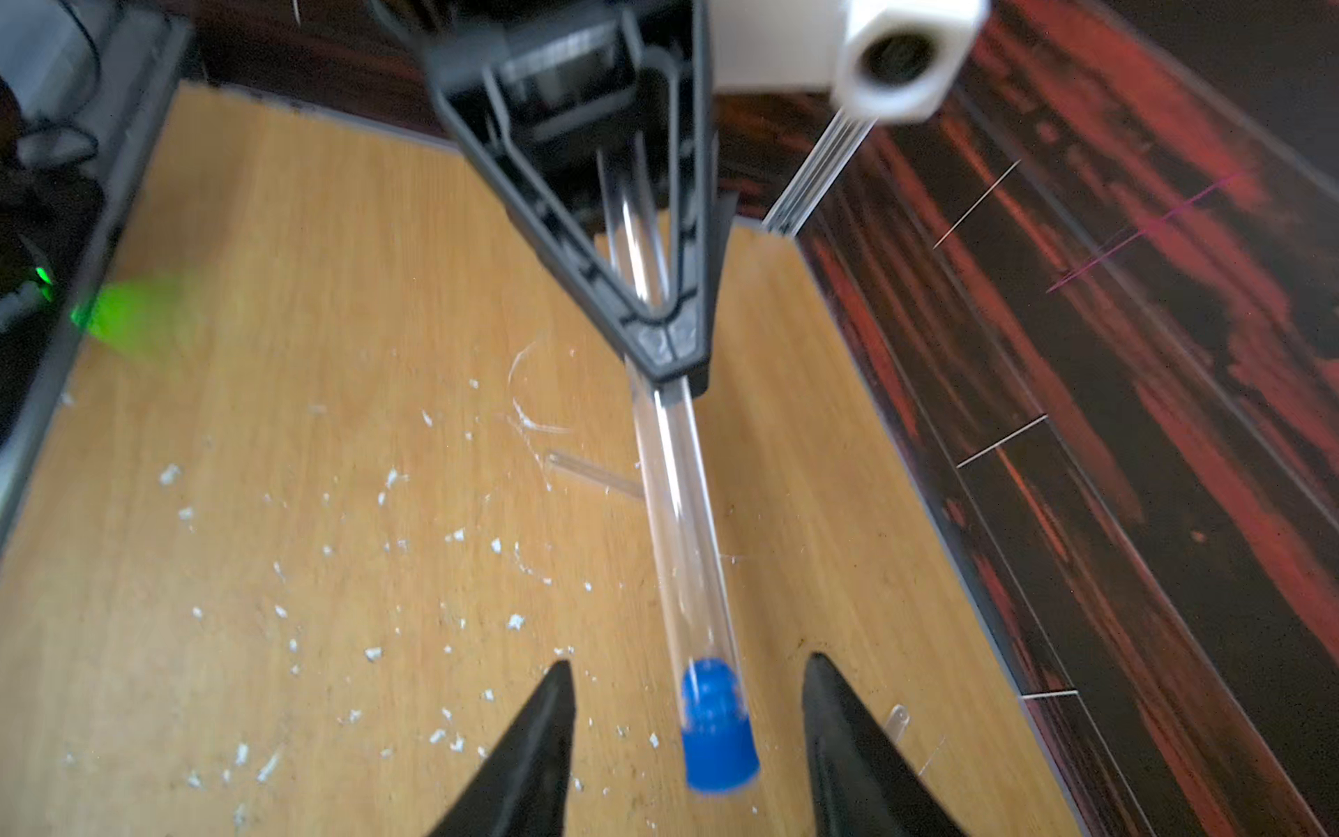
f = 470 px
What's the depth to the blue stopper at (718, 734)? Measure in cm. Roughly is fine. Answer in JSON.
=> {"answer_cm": 10}
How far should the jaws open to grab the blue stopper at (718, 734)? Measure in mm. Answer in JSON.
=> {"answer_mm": 14}
